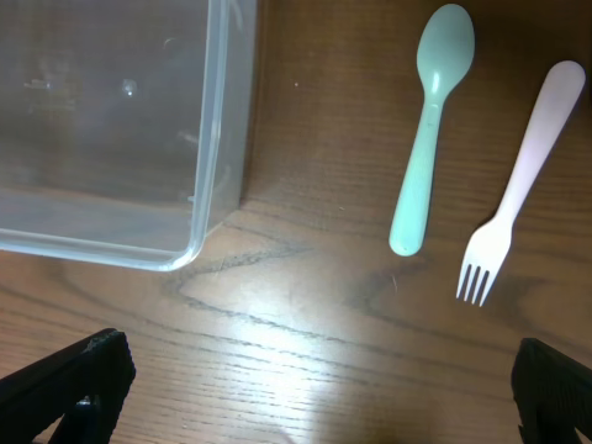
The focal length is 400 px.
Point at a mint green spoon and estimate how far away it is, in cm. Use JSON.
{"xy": [447, 48], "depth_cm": 24.1}
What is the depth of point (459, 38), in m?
0.241
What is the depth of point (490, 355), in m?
0.277
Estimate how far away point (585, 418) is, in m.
0.070
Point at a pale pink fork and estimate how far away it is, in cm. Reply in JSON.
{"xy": [487, 247], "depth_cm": 26.1}
